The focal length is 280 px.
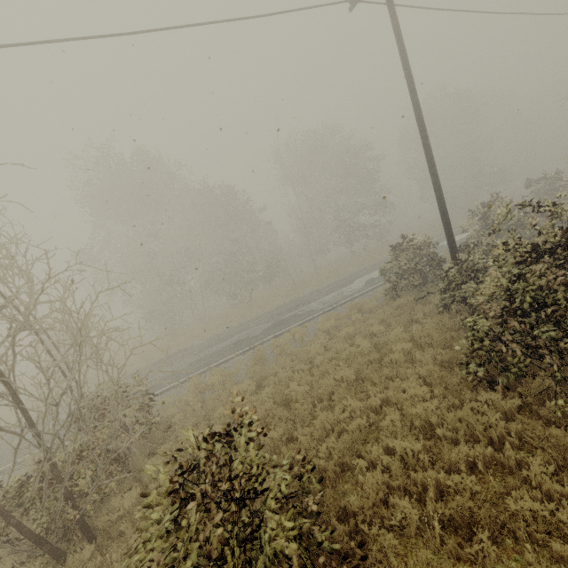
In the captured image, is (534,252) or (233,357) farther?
(233,357)

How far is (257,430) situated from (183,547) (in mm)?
1888

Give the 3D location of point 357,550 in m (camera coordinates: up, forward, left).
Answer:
(-3.28, 3.49, -0.90)

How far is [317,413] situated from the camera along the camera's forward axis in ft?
25.7

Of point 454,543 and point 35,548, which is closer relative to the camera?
point 454,543

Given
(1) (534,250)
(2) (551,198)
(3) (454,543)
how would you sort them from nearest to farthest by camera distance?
(3) (454,543) < (1) (534,250) < (2) (551,198)

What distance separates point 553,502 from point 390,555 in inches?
97.8

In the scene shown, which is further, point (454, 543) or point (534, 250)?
point (534, 250)

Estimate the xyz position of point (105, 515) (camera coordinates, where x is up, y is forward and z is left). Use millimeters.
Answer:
(-5571, 6844, 4309)

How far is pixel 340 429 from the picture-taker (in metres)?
7.05

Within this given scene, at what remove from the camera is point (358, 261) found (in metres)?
30.3

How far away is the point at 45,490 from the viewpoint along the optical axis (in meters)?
5.87

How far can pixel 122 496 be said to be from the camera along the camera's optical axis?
22.9 feet

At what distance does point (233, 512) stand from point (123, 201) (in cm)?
2739

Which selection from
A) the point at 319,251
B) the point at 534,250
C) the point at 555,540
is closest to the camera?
the point at 555,540

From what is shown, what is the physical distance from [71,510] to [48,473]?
96 cm

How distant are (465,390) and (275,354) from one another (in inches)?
312

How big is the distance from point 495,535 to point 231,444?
3.84 m

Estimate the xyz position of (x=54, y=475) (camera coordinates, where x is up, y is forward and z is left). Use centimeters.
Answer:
(-401, 596, 481)

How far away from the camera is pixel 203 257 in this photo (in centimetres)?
2927
